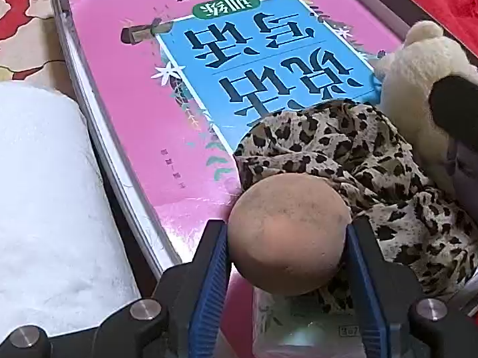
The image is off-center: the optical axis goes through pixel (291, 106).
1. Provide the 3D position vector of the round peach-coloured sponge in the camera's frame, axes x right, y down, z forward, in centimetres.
(0.0, 2.8, 10.4)
